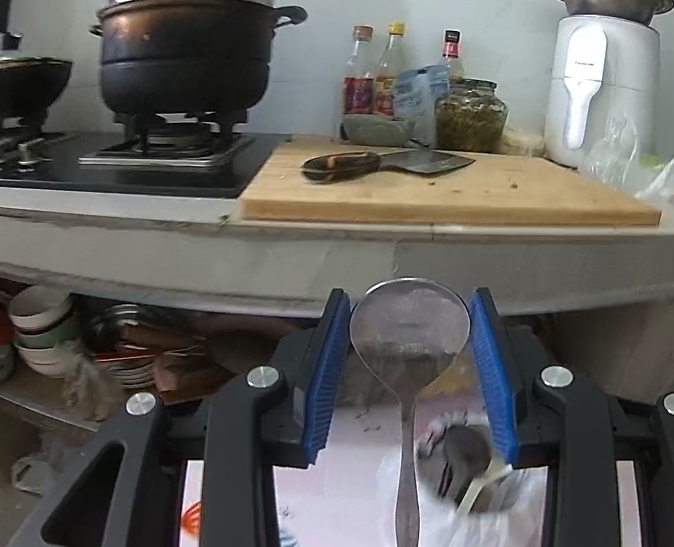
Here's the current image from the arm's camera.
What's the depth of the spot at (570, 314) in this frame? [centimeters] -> 67.0 centimeters
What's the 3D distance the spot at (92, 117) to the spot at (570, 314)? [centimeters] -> 113.5 centimeters
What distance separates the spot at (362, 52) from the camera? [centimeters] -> 73.3 centimeters
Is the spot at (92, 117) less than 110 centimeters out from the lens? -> yes
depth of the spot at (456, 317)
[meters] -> 0.119 meters
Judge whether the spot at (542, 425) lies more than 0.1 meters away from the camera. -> no
